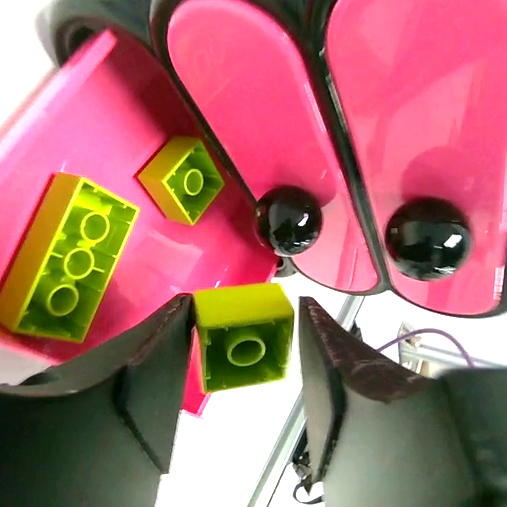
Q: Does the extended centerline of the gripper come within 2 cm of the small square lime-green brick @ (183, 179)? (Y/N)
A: N.
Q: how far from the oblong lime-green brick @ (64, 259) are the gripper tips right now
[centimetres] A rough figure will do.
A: Around 7 cm.
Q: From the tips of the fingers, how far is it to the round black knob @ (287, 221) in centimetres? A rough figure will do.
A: Around 4 cm.
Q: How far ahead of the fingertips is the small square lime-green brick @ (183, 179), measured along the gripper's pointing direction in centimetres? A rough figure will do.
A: Around 8 cm.
